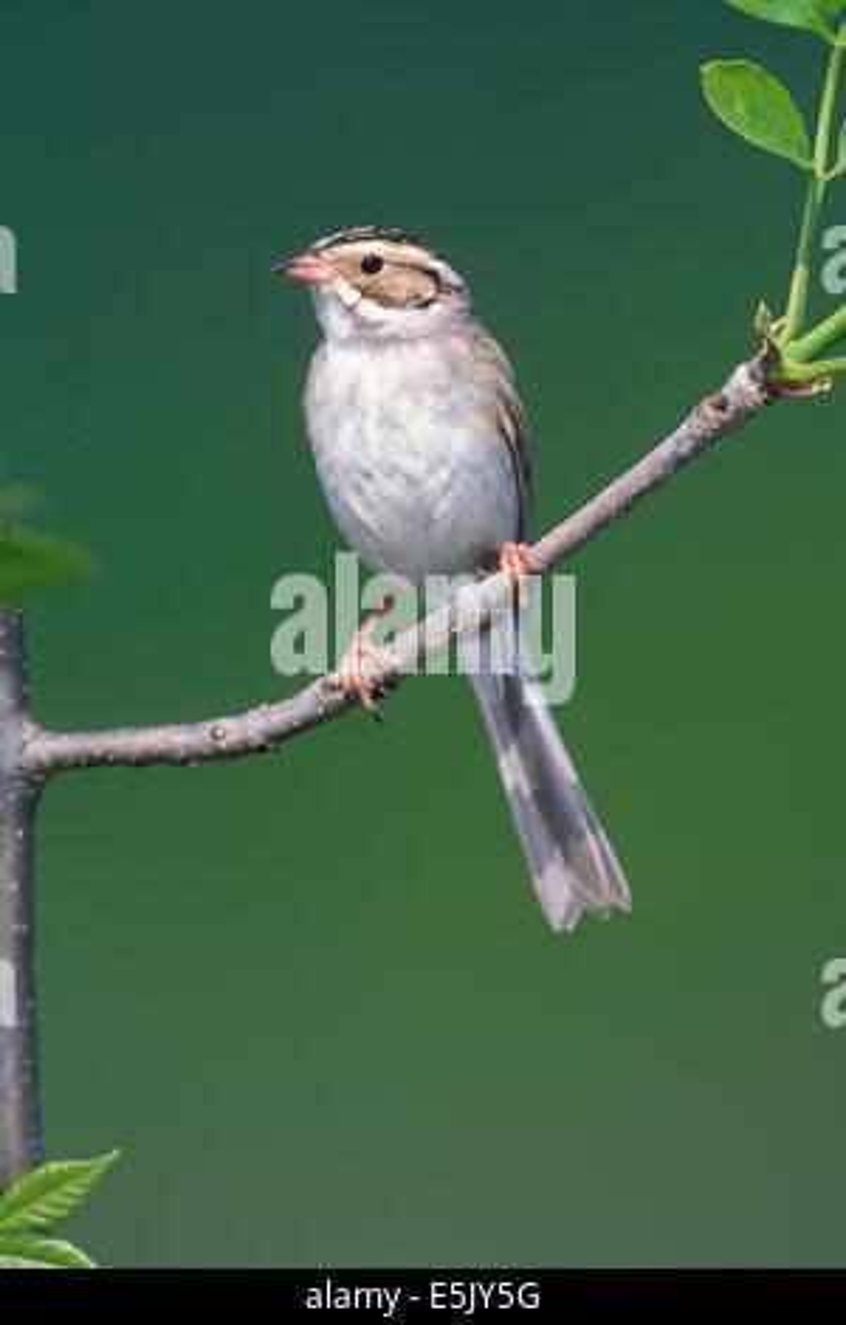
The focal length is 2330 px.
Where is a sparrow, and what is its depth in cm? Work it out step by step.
Position in the image: (444, 503)
Edge pixels: (348, 232), (585, 909)
Span in pixels = sqrt((585 - 348)^2 + (909 - 232)^2) = 717 px
Actual span ≈ 13.0 cm
Distance from the camera = focal length * actual span / span in pixels = 2330 * 13.0 / 717 = 42.2 cm
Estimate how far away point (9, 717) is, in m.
0.273
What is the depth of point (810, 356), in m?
0.245
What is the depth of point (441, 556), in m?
0.432
